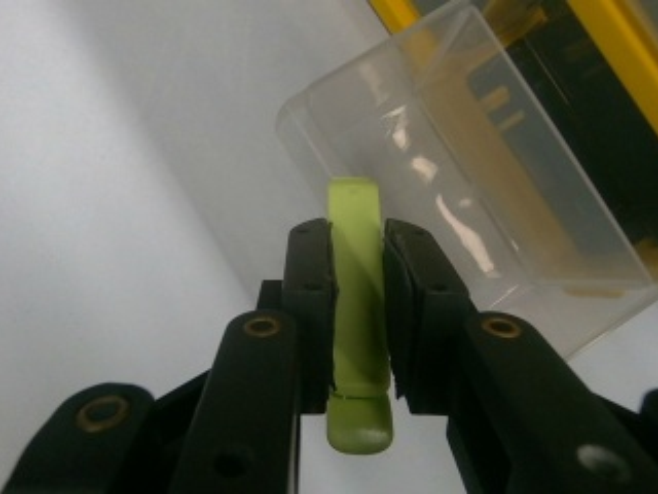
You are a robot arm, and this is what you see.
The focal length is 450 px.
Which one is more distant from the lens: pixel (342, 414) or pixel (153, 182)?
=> pixel (153, 182)
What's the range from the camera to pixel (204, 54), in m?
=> 0.244 metres
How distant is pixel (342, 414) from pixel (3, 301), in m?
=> 0.214 metres
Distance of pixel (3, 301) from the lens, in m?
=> 0.222 metres
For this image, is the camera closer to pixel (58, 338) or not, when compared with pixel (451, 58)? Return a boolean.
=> false
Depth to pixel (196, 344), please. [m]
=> 0.231 metres
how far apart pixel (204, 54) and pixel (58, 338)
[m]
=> 0.169 metres
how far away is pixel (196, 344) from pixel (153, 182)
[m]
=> 0.089 metres
